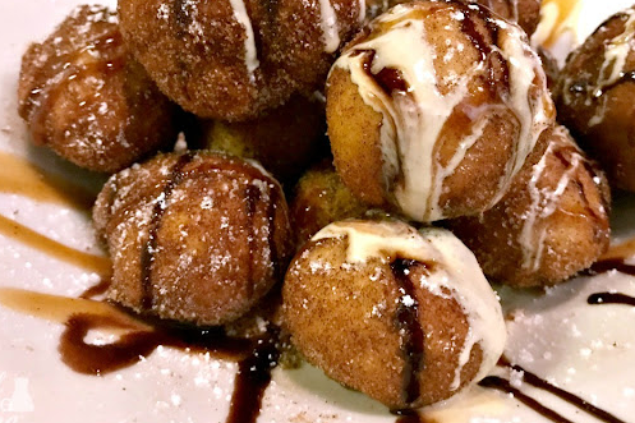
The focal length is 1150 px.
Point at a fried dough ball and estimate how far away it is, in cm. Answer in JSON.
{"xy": [238, 17], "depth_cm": 21.2}
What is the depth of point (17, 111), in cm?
24.6
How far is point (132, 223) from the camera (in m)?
0.215
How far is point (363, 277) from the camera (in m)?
0.198
